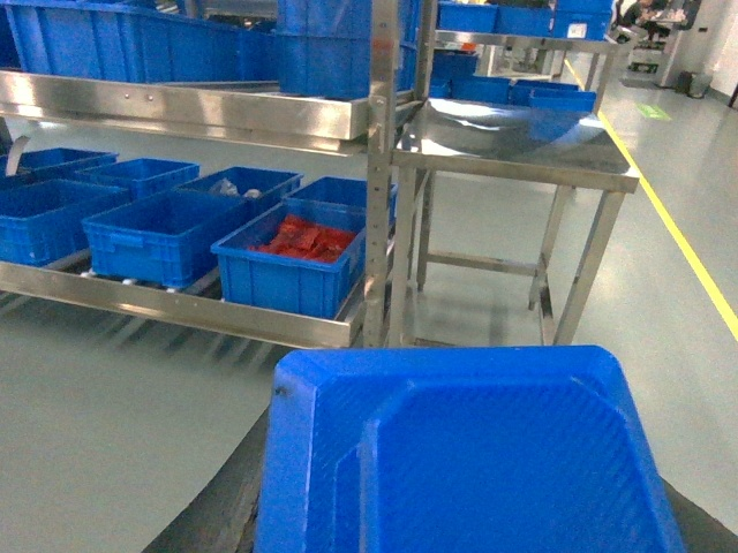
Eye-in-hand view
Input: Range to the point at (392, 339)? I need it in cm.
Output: 139.7 centimeters
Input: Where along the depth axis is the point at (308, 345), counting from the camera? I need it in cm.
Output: 122.2 centimeters
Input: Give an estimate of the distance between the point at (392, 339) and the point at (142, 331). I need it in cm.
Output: 96.0 centimeters
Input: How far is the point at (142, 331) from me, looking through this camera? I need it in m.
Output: 1.704 meters
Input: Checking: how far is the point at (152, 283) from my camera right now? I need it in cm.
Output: 137.2 centimeters
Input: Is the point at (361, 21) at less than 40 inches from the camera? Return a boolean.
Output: False
